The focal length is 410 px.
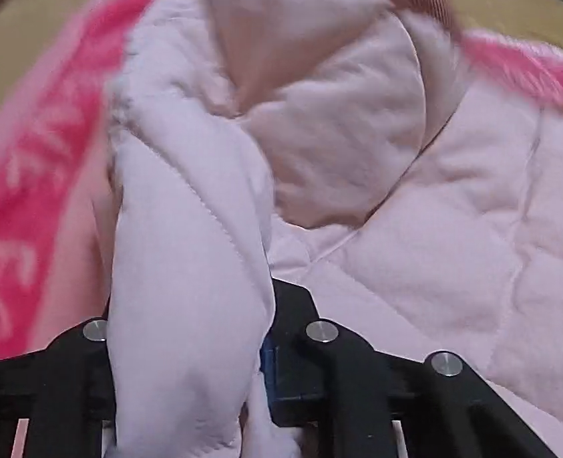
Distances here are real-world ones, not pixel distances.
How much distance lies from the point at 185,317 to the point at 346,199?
0.112 m

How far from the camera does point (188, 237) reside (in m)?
0.088

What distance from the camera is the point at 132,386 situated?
0.069 m

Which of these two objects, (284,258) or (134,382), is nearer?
(134,382)

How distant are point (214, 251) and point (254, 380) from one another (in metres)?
0.029

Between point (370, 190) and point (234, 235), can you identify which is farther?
point (370, 190)

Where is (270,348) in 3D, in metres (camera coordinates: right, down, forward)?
(-0.002, 0.025, 0.083)

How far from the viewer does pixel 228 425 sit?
76 mm

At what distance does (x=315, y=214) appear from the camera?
0.575 ft

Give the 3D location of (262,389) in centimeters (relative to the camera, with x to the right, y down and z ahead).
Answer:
(-0.3, 3.2, 7.8)

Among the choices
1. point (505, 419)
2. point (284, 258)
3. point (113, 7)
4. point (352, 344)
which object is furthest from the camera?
point (113, 7)

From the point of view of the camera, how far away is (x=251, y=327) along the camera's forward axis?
83 millimetres

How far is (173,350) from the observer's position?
7.4 cm

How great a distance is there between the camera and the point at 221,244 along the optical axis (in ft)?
0.300

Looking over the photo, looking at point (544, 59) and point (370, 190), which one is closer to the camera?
point (370, 190)

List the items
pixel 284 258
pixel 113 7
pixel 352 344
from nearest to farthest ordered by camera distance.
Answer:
pixel 352 344 < pixel 284 258 < pixel 113 7

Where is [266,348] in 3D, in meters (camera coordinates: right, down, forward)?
(-0.003, 0.025, 0.083)

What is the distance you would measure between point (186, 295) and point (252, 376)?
21 millimetres

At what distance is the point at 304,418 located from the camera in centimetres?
7.5

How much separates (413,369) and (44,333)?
21.7 cm

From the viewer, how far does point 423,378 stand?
0.073 meters

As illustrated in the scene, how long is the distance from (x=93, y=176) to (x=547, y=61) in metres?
0.682

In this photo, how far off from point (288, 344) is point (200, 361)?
1.8 centimetres
